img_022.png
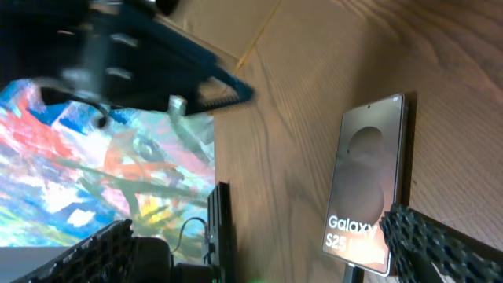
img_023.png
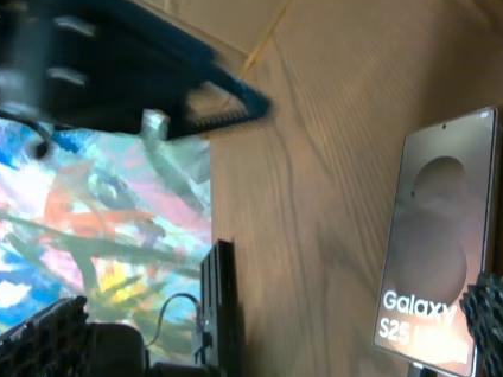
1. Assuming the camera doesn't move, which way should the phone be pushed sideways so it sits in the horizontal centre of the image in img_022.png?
left
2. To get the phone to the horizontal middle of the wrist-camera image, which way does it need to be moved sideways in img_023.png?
left
